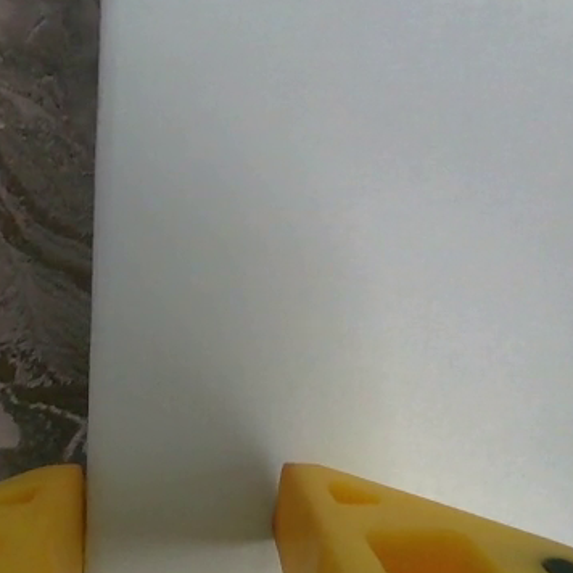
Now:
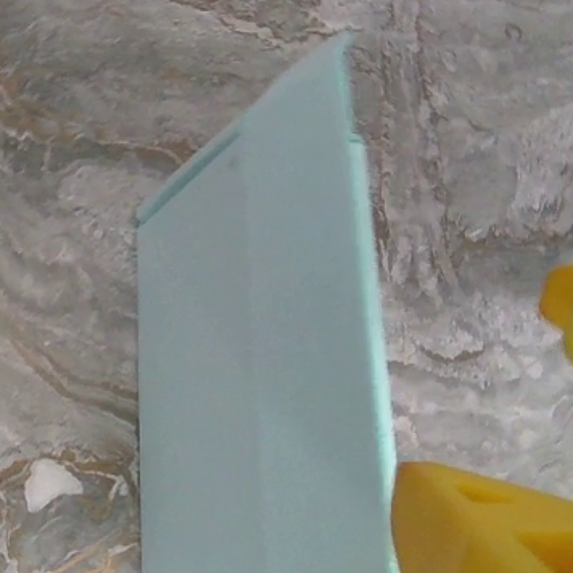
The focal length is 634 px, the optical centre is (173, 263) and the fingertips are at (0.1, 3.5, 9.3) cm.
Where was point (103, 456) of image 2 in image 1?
[67, 377]
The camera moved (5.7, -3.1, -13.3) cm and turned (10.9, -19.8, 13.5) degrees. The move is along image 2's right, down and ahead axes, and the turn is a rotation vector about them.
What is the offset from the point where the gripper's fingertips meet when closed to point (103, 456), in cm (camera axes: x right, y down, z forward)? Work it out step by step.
In image 1: (67, 377)
Lens distortion: small
With the camera's turn undone = (67, 377) rotated by (-10.9, 19.8, -13.5) degrees = (334, 506)
Disparity in x = 334 - 103 = 231 px
Pixels from centre = 334 - 173 = 161 px
Depth = (focal length * move right - pixels from centre * move ahead) / disparity = (634 * 5.7 - 161 * (-13.3)) / 231 = (3613.8 - (-2141.3)) / 231 = 5755.1 / 231 = 24.9 cm
Right of the camera = (x - centre x) * depth / focal length = (103 - 173) * 24.9 / 634 = -2.7 cm
Down from the camera = (y - centre y) * depth / focal length = (456 - 263) * 24.9 / 634 = 7.6 cm
From the fingertips = (right, down, depth) - fingertips = (-2.7, 7.6, 24.9) - (0.1, 3.5, 9.3) = (-2.8, 4.1, 15.6) cm
Between the fingers? no
